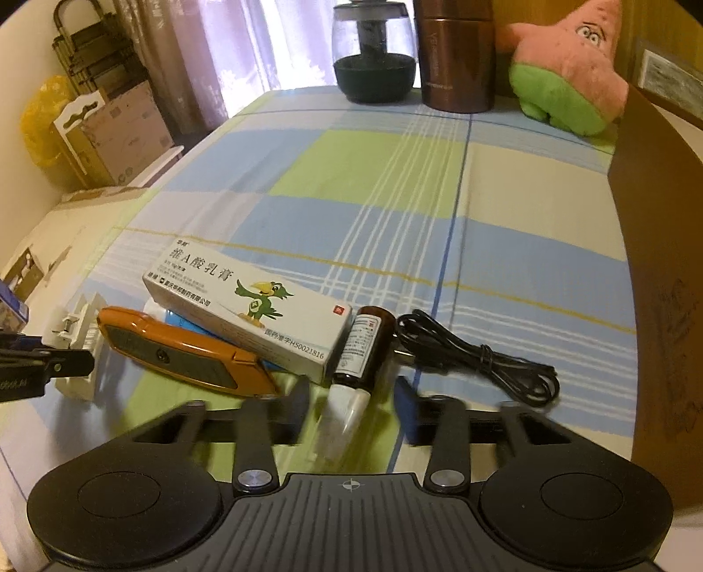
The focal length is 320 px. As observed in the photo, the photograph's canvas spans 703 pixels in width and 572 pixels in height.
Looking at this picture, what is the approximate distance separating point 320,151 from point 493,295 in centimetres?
25.4

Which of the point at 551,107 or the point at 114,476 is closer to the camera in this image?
the point at 114,476

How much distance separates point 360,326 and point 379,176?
183 mm

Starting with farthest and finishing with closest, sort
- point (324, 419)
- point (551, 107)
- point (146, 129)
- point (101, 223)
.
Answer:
point (146, 129) → point (101, 223) → point (551, 107) → point (324, 419)

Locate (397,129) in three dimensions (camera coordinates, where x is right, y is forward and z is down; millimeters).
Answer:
(57, 358, -214)

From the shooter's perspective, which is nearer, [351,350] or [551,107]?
[351,350]

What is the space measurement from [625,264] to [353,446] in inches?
9.73

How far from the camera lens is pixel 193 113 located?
155.4 cm

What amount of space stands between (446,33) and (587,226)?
29.6 centimetres

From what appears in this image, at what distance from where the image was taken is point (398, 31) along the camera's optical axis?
0.343 m

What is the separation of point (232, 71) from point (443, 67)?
4.823 ft

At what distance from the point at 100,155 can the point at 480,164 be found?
1500 millimetres

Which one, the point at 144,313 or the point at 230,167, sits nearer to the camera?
the point at 144,313

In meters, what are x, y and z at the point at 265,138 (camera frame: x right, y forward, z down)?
(-0.112, 0.387, -0.220)

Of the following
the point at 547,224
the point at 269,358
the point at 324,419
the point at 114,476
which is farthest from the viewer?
the point at 547,224

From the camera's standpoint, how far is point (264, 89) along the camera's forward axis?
4.322 ft

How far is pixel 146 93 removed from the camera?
3.591 feet

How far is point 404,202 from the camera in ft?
0.882

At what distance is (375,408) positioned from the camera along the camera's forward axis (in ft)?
0.555

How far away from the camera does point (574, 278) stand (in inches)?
7.76

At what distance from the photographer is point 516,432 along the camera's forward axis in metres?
0.071

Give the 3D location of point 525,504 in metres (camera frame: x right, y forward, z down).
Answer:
(0.032, 0.046, 0.036)

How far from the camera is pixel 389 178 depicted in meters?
0.293
